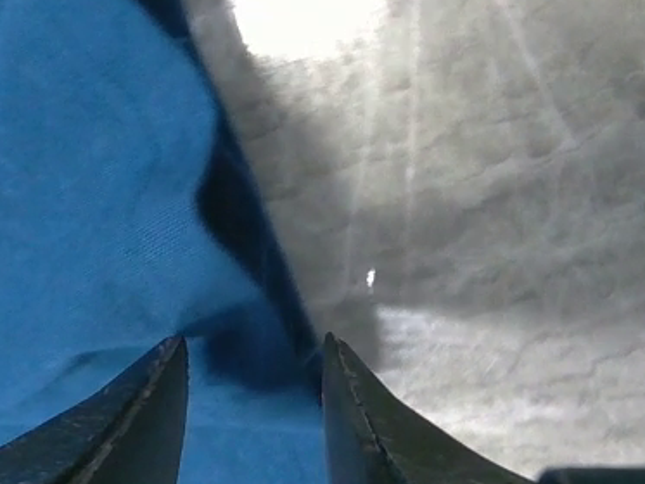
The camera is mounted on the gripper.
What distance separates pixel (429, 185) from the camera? roughly 0.149 metres
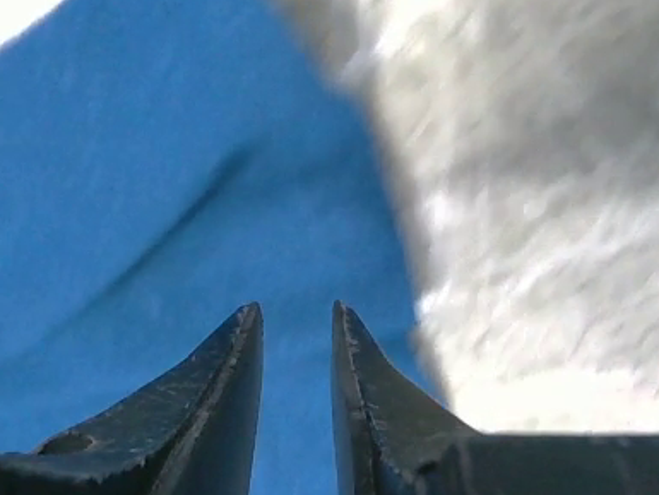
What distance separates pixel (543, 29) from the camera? roughly 0.161 metres
